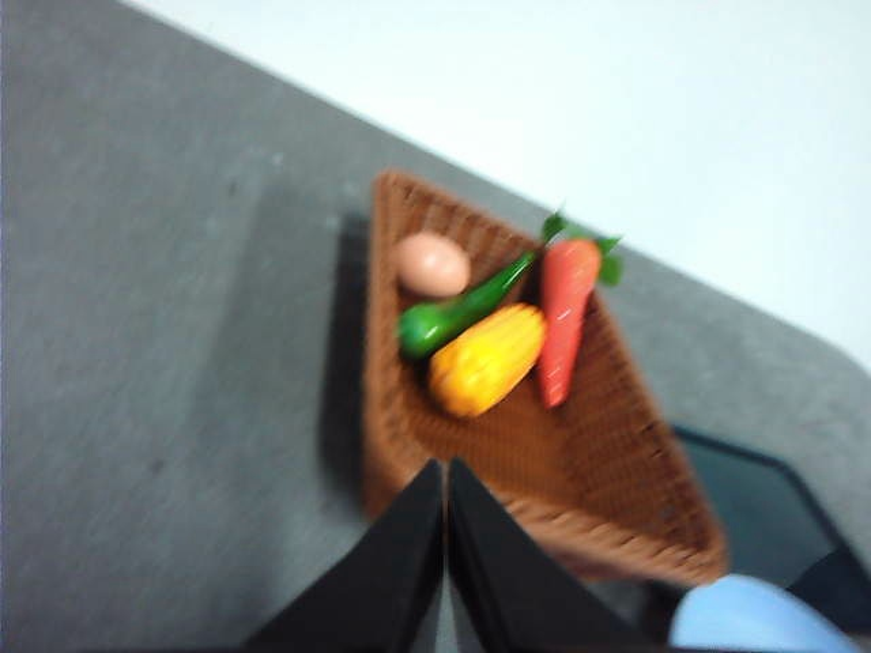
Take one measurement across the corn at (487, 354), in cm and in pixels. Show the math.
Actual size ≈ 4.1 cm
Endpoints: (470, 329), (511, 388)
Apparent size = √((511 − 470)² + (388 − 329)²) = 72 px
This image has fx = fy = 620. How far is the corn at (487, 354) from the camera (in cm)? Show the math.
Depth = focal length × actual size ÷ apparent size = 620 × 4.1 ÷ 72 = 35.3 cm
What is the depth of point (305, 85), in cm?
67.5
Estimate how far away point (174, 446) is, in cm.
26.7
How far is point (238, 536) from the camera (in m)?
0.252
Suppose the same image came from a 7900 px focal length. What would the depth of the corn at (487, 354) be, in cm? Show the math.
Depth = focal length × actual size ÷ apparent size = 7900 × 4.1 ÷ 72 = 449.9 cm
